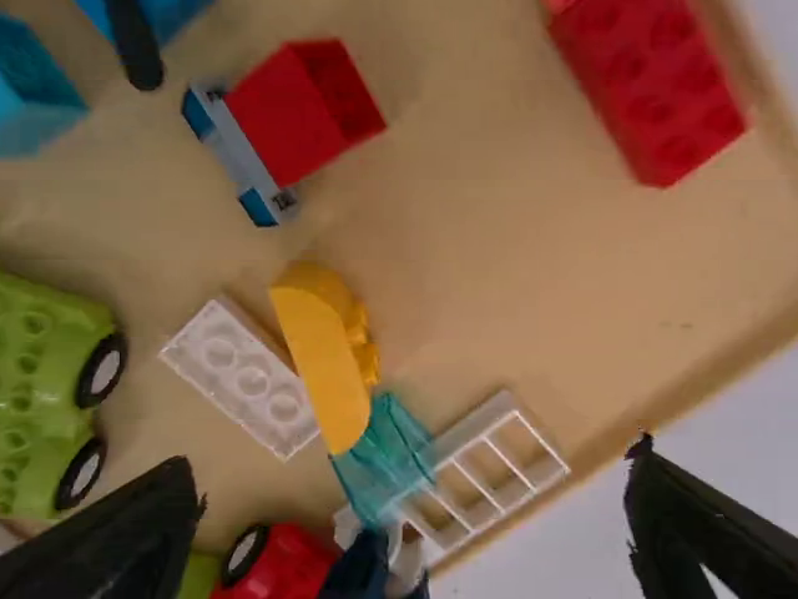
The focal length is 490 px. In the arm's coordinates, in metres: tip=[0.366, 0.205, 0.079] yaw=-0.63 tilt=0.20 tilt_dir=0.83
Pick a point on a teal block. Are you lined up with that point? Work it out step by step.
Teal block: pixel (387, 464)
Spot straight below the gripper: (405, 326)
Gap right in the image ≈ -0.008 m
Gap up in the image ≈ -0.050 m
Image right, in the arm's axes = (cos(yaw), sin(yaw)) = (cos(-0.63), sin(-0.63)) = (0.808, -0.589)
Image up, in the arm's axes = (-sin(yaw), cos(yaw)) = (0.589, 0.808)
Move = gap right × image right + gap up × image up = -0.008 × (0.808, -0.589) + (-0.050) × (0.589, 0.808) = (-0.036, -0.036) m
Target = tip + move = (0.366, 0.205) + (-0.036, -0.036) = (0.330, 0.169) m
Distance to move = √((-0.036)² + (-0.036)²) = 0.051 m
Lined up (within 0.02 m)? 0.051 ≥ 0.02, so no
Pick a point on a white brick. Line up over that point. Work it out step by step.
White brick: pixel (245, 377)
Spot straight below the gripper: (405, 326)
Gap right in the image ≈ -0.061 m
Gap up in the image ≈ -0.016 m
Image right, in the arm's axes = (cos(yaw), sin(yaw)) = (cos(-0.63), sin(-0.63)) = (0.808, -0.589)
Image up, in the arm's axes = (-sin(yaw), cos(yaw)) = (0.589, 0.808)
Move = gap right × image right + gap up × image up = -0.061 × (0.808, -0.589) + (-0.016) × (0.589, 0.808) = (-0.059, 0.023) m
Target = tip + move = (0.366, 0.205) + (-0.059, 0.023) = (0.307, 0.228) m
Distance to move = √((-0.059)² + 0.023²) = 0.063 m
Lined up to begin with (within 0.02 m)? 0.063 ≥ 0.02, so no
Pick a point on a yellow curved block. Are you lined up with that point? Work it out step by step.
Yellow curved block: pixel (322, 362)
Spot straight below the gripper: (405, 326)
Gap right in the image ≈ -0.028 m
Gap up in the image ≈ -0.002 m
Image right, in the arm's axes = (cos(yaw), sin(yaw)) = (cos(-0.63), sin(-0.63)) = (0.808, -0.589)
Image up, in the arm's axes = (-sin(yaw), cos(yaw)) = (0.589, 0.808)
Move = gap right × image right + gap up × image up = -0.028 × (0.808, -0.589) + (-0.002) × (0.589, 0.808) = (-0.024, 0.015) m
Target = tip + move = (0.366, 0.205) + (-0.024, 0.015) = (0.342, 0.220) m
Distance to move = √((-0.024)² + 0.015²) = 0.028 m
Lined up (within 0.02 m)? 0.028 ≥ 0.02, so no
